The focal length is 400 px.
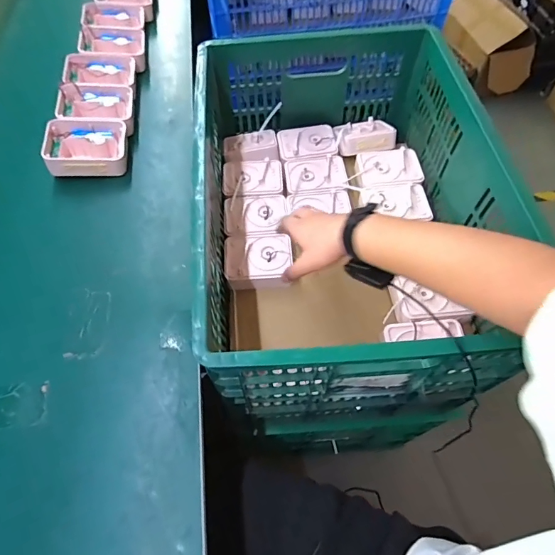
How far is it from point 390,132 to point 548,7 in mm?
1289

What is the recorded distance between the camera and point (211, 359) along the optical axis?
0.441 meters

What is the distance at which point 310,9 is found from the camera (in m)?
1.034

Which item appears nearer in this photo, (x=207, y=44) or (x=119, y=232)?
(x=119, y=232)

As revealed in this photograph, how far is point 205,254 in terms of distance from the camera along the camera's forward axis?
1.758 ft

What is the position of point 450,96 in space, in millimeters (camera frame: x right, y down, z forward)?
(303, -318, 713)

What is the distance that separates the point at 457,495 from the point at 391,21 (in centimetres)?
121.3

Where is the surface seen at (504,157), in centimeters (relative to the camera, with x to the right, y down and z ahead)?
(32.7, -17.4, 59.2)

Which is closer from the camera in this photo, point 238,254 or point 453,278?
point 453,278

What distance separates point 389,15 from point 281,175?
2.024ft

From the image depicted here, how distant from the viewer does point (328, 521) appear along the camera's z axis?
557 mm

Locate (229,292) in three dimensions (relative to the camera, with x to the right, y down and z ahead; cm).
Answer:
(-8.8, 2.7, 73.0)

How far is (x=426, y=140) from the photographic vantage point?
2.719 ft

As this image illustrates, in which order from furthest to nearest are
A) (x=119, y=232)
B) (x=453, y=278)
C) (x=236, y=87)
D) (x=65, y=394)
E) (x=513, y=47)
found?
(x=513, y=47) → (x=236, y=87) → (x=119, y=232) → (x=65, y=394) → (x=453, y=278)

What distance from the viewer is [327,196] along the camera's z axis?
31.57 inches

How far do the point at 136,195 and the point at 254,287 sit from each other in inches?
10.37

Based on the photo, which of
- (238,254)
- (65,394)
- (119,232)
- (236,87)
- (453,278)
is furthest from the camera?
(236,87)

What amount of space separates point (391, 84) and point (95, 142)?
2.047ft

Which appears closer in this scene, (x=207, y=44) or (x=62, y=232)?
(x=62, y=232)

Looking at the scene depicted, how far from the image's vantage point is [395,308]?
697mm

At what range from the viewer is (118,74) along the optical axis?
78.1cm

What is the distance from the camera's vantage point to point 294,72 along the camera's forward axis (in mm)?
839

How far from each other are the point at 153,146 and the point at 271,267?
0.316 meters
